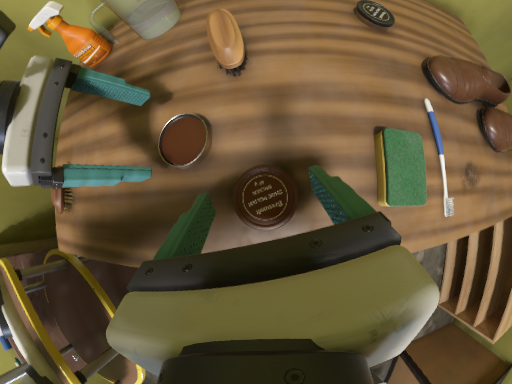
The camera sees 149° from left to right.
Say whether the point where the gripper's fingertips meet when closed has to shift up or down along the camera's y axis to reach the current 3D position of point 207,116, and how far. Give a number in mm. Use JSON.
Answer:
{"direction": "up", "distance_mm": 103}

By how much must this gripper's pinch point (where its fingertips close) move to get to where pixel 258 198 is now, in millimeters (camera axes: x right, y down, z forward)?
(-1, 8, 45)

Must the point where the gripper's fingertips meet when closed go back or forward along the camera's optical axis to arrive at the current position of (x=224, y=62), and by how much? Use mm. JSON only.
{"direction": "forward", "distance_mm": 31}

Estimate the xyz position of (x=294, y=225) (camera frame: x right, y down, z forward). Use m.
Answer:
(0.046, 0.040, 0.232)

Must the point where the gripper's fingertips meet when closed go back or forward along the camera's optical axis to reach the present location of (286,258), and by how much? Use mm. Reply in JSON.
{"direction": "back", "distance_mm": 122}

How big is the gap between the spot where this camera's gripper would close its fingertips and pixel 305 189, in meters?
0.073

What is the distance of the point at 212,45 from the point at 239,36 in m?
0.040

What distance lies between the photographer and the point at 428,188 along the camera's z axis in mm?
210

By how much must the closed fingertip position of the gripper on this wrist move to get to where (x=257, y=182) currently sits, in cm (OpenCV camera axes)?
(-0.2, -1.0, 4.6)

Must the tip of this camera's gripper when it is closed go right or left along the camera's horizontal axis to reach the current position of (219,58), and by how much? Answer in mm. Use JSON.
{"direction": "left", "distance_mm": 52}

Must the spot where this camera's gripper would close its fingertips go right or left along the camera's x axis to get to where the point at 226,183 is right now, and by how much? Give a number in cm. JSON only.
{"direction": "left", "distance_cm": 4.1}

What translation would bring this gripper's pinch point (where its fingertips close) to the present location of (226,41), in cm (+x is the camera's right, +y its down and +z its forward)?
(-4.3, -19.9, 2.0)

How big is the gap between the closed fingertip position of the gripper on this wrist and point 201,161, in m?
0.102

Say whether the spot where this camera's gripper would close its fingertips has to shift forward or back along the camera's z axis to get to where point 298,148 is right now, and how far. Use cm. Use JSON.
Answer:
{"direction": "forward", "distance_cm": 4.9}

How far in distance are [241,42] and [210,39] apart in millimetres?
49

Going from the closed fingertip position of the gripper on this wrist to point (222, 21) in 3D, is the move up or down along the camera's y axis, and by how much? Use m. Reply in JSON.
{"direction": "up", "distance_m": 0.248}

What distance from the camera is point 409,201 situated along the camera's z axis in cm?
18.5

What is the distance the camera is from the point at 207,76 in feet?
0.835

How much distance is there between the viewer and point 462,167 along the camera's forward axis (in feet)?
0.656

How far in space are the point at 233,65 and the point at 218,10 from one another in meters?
0.140
